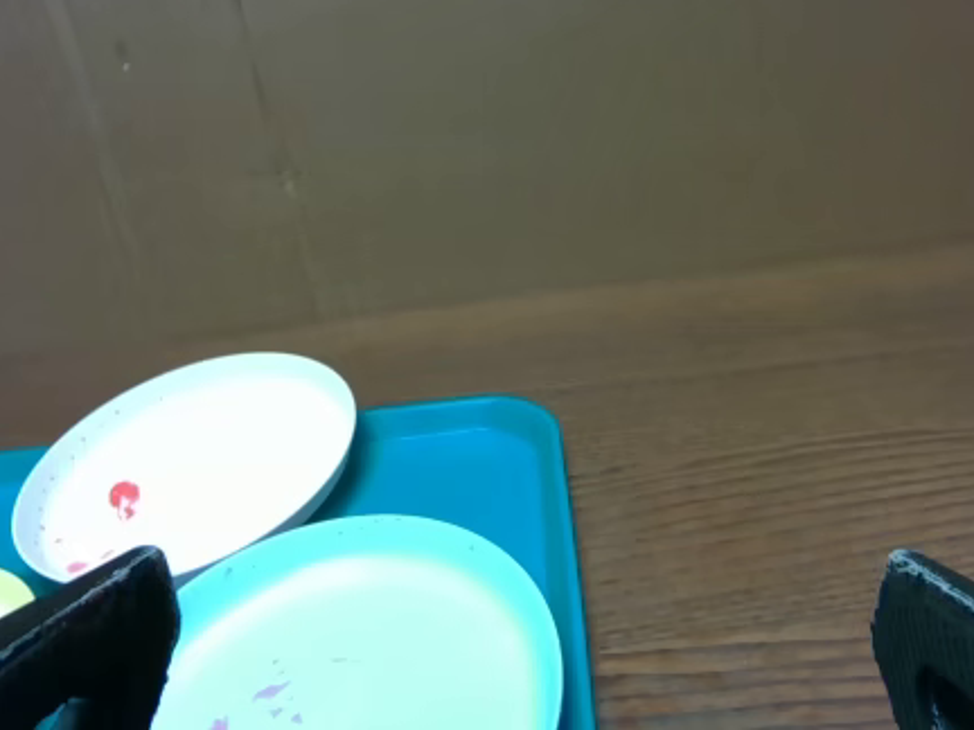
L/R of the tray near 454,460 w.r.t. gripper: left
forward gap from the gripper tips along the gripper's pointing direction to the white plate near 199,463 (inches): 11.4
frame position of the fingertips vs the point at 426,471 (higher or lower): lower
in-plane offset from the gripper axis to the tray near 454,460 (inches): 1.6 left and 7.0 down
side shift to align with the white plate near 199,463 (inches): 7.7 left
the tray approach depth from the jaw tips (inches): 11.0
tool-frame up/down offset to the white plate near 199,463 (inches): 7.4 down
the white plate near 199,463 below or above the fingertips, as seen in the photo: above
